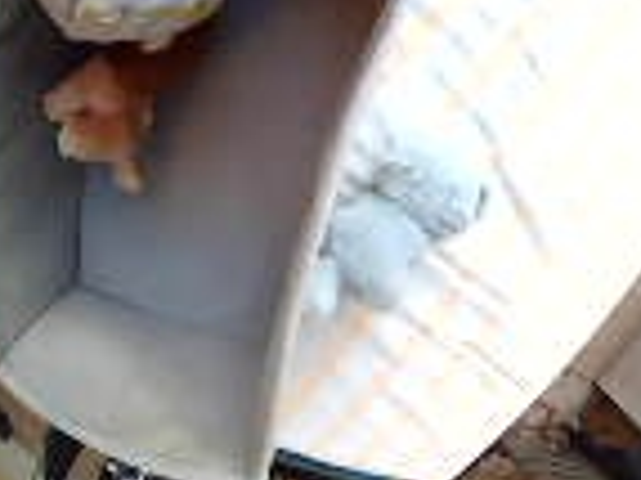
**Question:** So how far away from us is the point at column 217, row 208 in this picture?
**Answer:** Estimated at 29.5 cm.

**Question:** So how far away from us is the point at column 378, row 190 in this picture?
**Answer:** Estimated at 25.2 cm.

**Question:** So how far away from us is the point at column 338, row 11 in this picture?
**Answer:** Estimated at 22.7 cm.

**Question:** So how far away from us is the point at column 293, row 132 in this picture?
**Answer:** Estimated at 26.6 cm.

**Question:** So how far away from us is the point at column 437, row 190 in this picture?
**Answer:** Estimated at 22.1 cm.

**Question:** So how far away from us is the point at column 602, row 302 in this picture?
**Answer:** Estimated at 33.2 cm.

